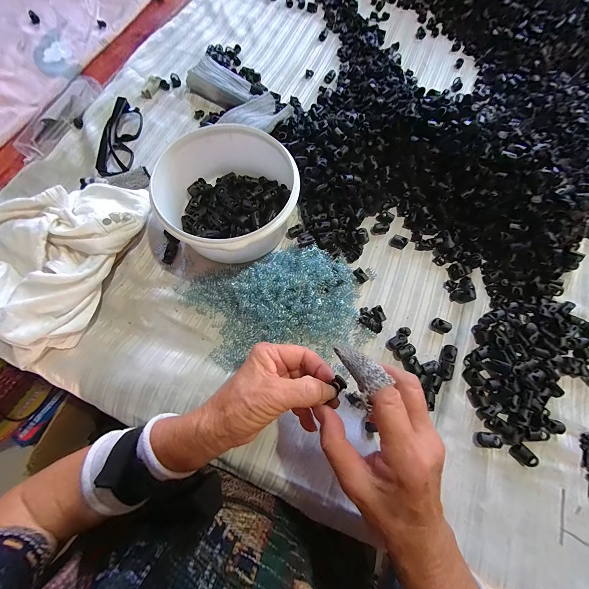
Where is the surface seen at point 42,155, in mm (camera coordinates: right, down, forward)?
(-370, -204, 378)

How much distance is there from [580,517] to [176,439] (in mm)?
388

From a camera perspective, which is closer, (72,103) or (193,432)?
(193,432)

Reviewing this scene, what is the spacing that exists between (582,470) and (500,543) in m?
0.117

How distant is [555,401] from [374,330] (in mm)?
209

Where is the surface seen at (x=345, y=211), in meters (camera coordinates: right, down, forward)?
(0.069, -0.112, 0.346)

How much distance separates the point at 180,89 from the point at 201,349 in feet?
1.465

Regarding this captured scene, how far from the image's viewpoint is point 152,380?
27.9cm

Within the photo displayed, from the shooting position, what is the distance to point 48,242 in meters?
0.292

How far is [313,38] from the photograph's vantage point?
1.592 feet

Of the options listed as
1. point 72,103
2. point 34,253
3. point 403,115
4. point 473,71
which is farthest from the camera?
point 473,71

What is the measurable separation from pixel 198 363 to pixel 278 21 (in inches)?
25.59

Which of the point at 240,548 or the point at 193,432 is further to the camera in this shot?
the point at 240,548

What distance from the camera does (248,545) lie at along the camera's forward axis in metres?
0.263

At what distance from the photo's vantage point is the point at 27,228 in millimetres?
282

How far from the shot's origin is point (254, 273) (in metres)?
0.308

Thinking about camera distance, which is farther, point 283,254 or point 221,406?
point 283,254

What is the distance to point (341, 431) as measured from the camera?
7.55 inches

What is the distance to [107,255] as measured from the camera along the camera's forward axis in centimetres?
29.7

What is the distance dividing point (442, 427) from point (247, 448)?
8.16 inches

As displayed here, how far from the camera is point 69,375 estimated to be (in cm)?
28.7

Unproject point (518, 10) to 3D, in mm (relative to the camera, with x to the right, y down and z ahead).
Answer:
(387, -490, 445)

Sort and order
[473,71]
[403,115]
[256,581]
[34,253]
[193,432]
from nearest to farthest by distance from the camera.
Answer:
[193,432], [256,581], [34,253], [403,115], [473,71]
